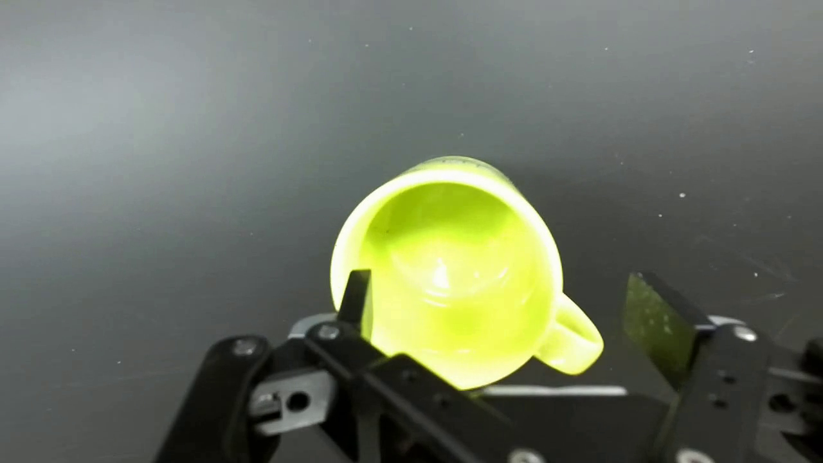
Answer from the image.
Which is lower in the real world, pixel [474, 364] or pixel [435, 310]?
pixel [435, 310]
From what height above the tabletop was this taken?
26.3 centimetres
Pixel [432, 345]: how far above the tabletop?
7.5 centimetres
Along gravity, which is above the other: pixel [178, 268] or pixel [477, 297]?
pixel [477, 297]
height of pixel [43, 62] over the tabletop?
0.0 centimetres
